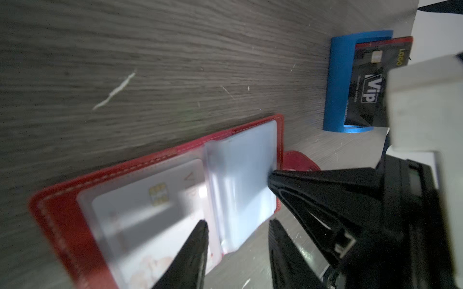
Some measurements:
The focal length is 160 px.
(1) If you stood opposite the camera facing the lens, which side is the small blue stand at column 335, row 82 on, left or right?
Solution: left
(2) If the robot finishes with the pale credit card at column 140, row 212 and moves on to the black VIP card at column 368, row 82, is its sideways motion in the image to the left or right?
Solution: right
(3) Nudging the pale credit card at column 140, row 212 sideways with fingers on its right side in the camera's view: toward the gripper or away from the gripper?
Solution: away from the gripper
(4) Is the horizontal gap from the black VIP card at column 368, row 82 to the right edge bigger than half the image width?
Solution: no
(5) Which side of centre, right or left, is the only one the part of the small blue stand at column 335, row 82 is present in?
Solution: right
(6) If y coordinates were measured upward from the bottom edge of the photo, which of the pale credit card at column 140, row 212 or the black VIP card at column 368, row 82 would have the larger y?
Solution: the black VIP card
